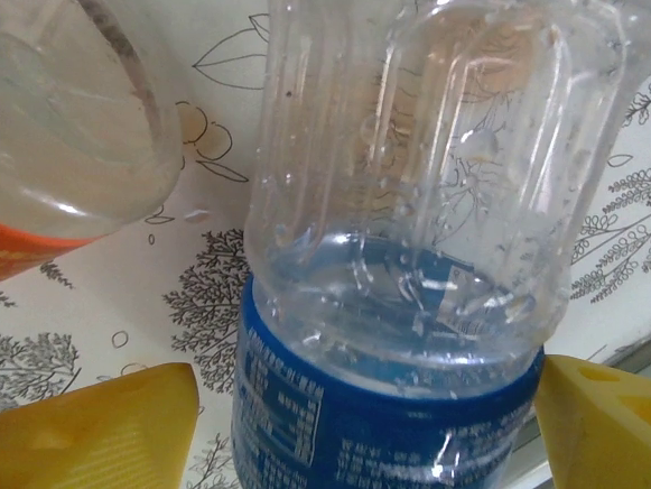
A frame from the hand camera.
If we want the blue-labelled bottle at pixel (448,93) and the colourful label at pixel (18,250) less likely to touch, which way should the colourful label at pixel (18,250) be nudged sideways in the picture, left or right?
(1) right (2) left
-> 2
If the colourful label at pixel (18,250) and the blue-labelled bottle at pixel (448,93) were towed in a line straight toward the camera, would the blue-labelled bottle at pixel (448,93) be in front?
(1) no (2) yes
-> 1
If this photo were rotated 180 degrees, would the colourful label at pixel (18,250) end up to the right or left of the blue-labelled bottle at pixel (448,93)?
(1) left (2) right
-> 2
